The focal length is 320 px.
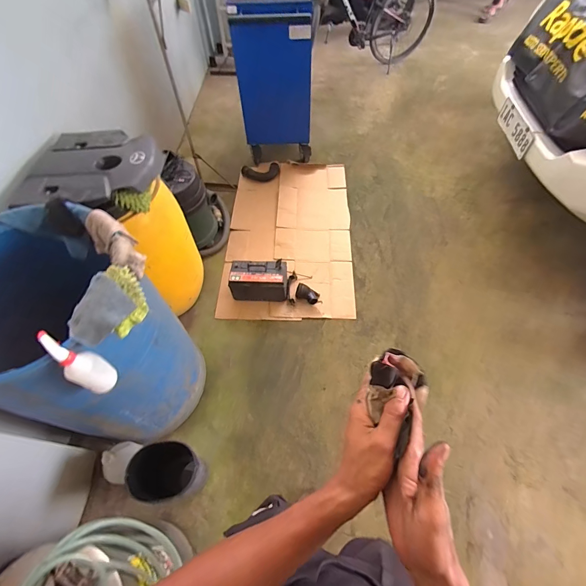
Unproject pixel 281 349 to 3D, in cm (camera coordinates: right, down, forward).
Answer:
(-6.2, 29.6, 167.2)

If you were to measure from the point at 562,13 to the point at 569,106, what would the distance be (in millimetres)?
511

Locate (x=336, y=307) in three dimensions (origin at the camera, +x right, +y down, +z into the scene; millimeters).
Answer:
(248, 80, 1809)

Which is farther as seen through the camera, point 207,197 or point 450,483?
point 207,197

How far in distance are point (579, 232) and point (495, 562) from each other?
185.7 centimetres

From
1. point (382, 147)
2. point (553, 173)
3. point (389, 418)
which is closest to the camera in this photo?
point (389, 418)

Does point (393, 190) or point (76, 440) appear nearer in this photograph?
point (76, 440)

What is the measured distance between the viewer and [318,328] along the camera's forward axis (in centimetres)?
175.1

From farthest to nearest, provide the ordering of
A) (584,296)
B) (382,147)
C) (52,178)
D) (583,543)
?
(382,147), (584,296), (583,543), (52,178)

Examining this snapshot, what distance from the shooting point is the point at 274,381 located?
160.3 cm

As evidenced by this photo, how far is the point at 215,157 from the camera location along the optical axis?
237.3 cm

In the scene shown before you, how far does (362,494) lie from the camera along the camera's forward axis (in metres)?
0.354

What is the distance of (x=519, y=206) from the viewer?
212.1 centimetres

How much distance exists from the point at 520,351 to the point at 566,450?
1.573ft

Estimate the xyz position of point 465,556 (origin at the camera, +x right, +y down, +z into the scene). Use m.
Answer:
(0.667, 1.017, 1.239)

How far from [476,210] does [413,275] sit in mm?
722

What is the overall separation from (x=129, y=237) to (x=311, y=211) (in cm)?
144.0

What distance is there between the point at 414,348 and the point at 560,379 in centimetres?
69.6

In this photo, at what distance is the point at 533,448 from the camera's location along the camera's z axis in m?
1.468

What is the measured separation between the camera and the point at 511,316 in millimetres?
1782

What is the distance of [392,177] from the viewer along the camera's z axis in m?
2.395

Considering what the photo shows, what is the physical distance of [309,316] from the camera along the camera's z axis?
1.779m

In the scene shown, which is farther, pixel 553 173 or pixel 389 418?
pixel 553 173
